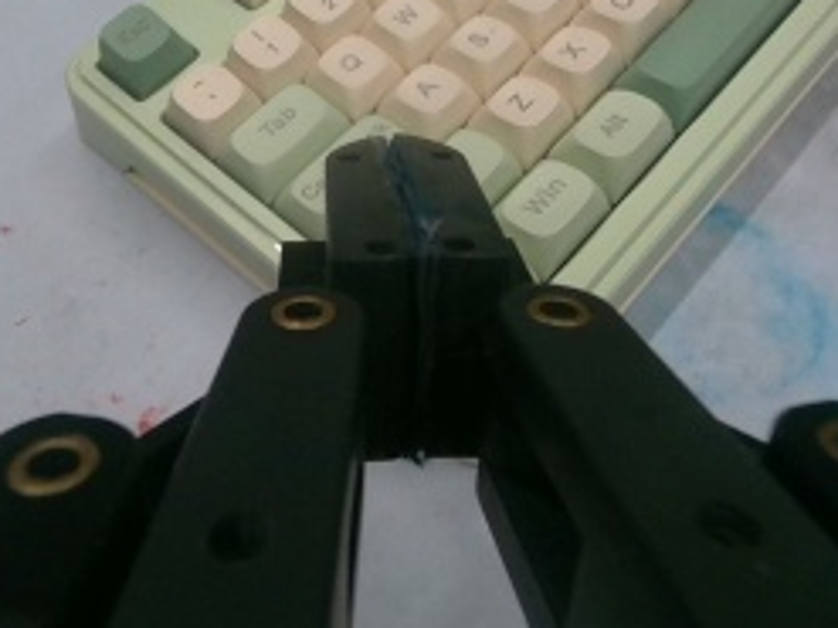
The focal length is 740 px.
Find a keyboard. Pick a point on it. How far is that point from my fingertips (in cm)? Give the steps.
Where the fingertips would meet: at (382, 216), depth ≈ 10.8 cm
Keyboard: at (568, 5), depth ≈ 17.4 cm
Forward = object depth - fingertip depth = 17.4 - 10.8 = 6.6 cm
Right of the fingertips ≈ 4.7 cm
Down from the fingertips ≈ -5.3 cm
Total distance = √(forward² + right² + down²) = √(6.6² + 4.7² + (-5.3)²) = 9.7 cm
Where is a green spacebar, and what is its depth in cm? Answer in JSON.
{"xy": [700, 49], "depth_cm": 16.1}
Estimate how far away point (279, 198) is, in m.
0.161
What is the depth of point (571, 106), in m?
0.162
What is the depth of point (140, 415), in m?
0.169
